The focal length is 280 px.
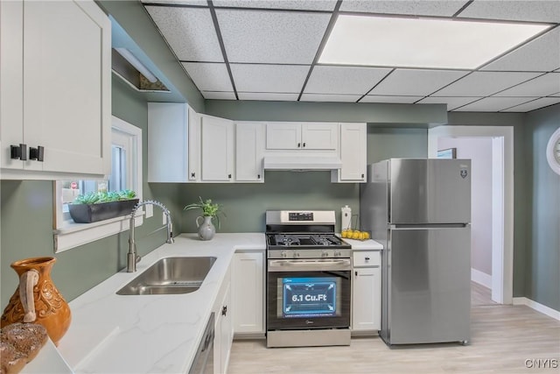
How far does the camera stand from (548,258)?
3.17 meters

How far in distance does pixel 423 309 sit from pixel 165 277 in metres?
2.22

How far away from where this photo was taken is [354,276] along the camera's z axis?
2.61 metres

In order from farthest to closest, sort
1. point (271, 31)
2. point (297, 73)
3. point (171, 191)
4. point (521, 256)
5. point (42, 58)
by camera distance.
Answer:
point (521, 256) → point (171, 191) → point (297, 73) → point (271, 31) → point (42, 58)

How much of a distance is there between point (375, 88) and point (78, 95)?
232 cm

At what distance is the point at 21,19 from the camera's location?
67 centimetres

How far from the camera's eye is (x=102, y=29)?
3.34 feet

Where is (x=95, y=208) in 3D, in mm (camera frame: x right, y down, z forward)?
(-919, 105, 1401)

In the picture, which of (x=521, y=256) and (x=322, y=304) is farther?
(x=521, y=256)

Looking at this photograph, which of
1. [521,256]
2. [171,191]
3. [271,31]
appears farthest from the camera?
[521,256]

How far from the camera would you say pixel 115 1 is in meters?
1.11

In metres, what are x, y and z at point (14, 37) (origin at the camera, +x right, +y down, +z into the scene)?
(-0.62, -0.35, 0.65)

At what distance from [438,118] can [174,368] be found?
10.6 feet

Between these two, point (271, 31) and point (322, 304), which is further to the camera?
point (322, 304)

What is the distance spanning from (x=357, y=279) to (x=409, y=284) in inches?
17.5

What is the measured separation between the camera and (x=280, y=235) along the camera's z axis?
296 cm

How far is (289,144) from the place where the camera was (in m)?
2.87

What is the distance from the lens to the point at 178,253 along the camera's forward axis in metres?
2.20

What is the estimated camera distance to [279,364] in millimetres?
2285

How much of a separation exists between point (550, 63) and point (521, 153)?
181cm

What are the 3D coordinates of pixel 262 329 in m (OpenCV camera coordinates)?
(-0.16, 1.30, 2.57)

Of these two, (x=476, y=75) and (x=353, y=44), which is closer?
(x=353, y=44)

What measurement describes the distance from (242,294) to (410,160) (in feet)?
6.30
